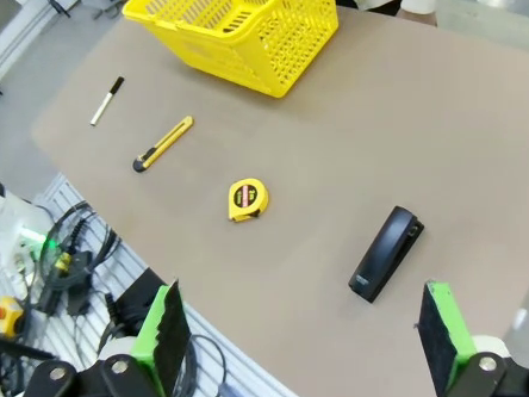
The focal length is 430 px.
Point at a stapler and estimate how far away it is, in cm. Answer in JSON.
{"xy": [384, 252], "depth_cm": 48.8}
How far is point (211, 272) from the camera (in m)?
0.609
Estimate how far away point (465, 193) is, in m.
0.534
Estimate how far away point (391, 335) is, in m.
0.476
